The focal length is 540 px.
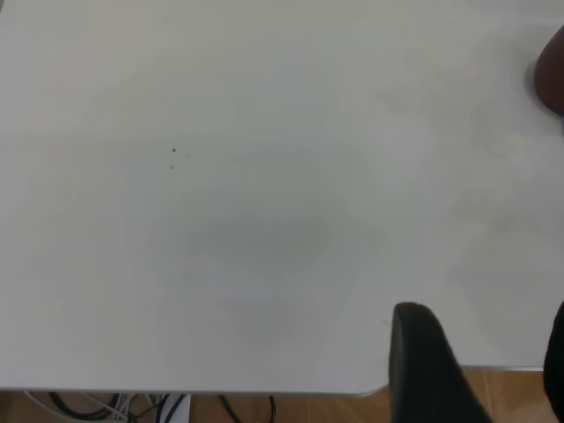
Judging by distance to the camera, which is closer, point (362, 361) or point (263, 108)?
point (362, 361)

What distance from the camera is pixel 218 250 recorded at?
50.6cm

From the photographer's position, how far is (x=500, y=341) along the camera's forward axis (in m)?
0.478

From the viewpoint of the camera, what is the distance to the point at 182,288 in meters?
0.490

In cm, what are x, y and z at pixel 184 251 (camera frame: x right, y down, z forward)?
(-9.7, 3.1, 50.5)

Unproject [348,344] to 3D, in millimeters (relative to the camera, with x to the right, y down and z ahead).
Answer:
(53, 111, 473)

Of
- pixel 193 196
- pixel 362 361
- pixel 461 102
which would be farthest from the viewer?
pixel 461 102

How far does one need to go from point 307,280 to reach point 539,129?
0.977ft

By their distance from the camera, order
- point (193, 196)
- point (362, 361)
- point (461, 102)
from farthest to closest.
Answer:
point (461, 102), point (193, 196), point (362, 361)

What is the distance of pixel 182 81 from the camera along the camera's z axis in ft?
1.921

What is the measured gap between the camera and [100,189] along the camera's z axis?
1.738ft

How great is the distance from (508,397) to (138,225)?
118.9 cm

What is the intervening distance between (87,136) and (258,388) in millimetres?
306

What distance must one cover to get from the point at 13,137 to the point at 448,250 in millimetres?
445

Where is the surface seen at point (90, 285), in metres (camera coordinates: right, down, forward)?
(-0.178, 0.061, 0.490)

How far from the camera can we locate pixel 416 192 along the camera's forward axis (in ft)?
1.760

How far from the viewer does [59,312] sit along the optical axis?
47.9cm

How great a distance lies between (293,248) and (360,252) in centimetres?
6.3

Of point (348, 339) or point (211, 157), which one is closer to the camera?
point (348, 339)

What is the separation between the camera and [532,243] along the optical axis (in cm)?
51.6

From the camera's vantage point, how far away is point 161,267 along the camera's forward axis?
498 mm

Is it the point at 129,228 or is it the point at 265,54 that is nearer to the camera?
the point at 129,228

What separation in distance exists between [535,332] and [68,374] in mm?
405
